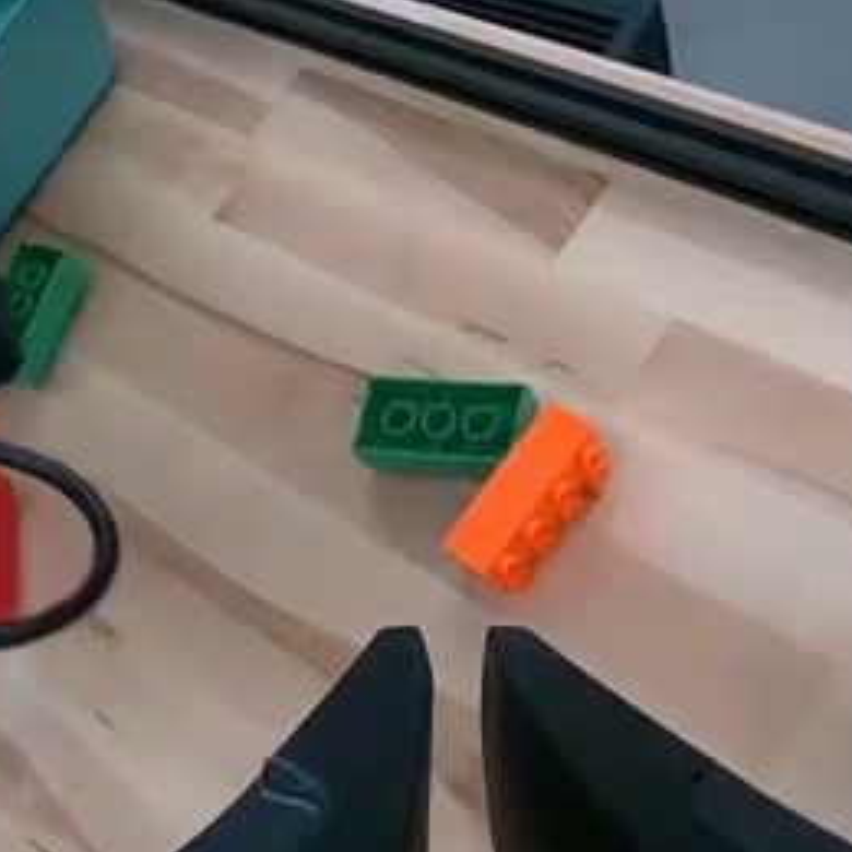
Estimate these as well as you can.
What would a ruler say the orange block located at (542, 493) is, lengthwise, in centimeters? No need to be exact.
6 centimeters
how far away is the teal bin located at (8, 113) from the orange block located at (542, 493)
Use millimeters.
324 millimeters
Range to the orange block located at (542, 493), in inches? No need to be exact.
14 inches
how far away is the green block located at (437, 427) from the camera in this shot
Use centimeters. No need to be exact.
40 centimeters
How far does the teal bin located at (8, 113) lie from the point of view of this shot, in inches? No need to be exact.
20 inches
